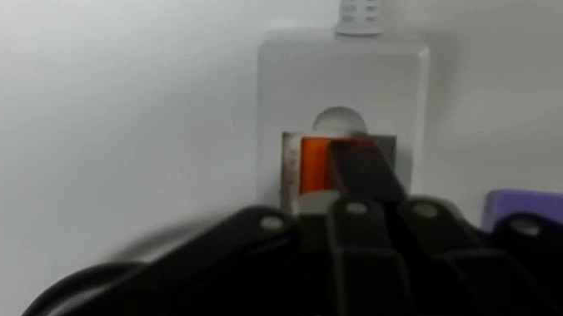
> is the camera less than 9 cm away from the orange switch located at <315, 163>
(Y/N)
N
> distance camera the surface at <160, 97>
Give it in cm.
about 21.6 cm
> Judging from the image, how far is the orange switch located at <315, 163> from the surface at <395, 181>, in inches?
about 1.5 in
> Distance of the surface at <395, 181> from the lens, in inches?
about 5.8 in
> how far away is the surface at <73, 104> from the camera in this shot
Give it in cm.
about 21.8 cm
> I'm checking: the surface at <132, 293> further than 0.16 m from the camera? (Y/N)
N
